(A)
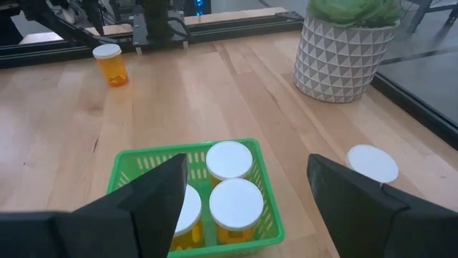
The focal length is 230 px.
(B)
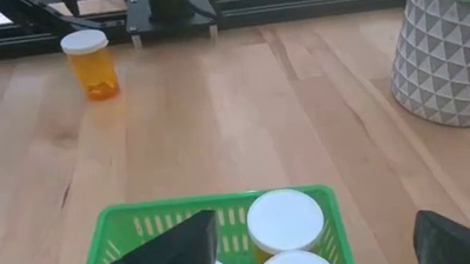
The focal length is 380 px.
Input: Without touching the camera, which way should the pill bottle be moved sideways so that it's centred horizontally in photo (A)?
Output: right
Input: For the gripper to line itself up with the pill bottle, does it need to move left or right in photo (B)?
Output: left
